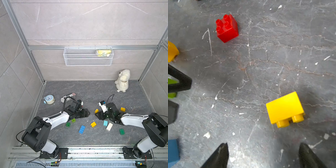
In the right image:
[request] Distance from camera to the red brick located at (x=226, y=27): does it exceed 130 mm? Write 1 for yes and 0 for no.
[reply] 1
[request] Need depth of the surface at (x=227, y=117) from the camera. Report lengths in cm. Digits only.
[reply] 17.1
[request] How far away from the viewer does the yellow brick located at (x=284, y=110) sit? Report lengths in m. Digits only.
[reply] 0.107
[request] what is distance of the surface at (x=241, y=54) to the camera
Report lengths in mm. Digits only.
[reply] 192
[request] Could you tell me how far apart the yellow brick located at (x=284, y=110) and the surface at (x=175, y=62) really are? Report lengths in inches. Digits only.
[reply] 10.3
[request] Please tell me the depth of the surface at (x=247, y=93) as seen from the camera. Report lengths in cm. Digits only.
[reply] 16.7
